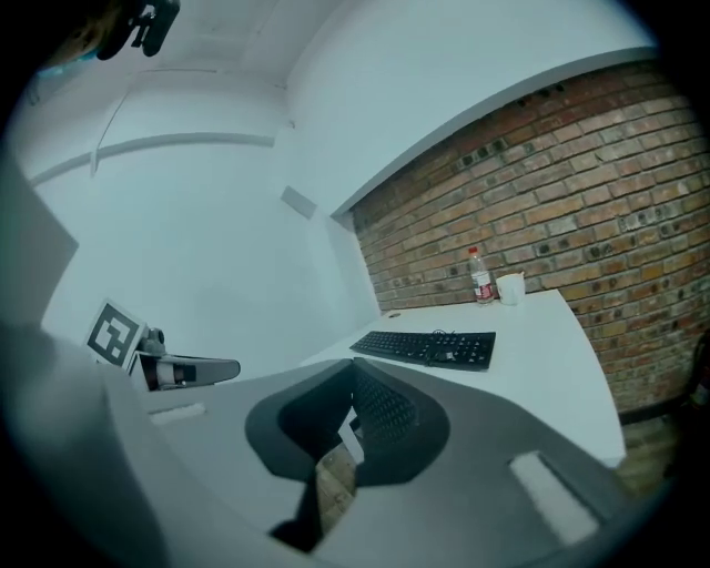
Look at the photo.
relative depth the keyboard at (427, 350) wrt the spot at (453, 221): -9.6in.
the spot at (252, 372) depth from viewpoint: 26.9in.
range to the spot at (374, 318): 40.0in.
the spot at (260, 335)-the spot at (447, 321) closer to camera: The spot at (447, 321).
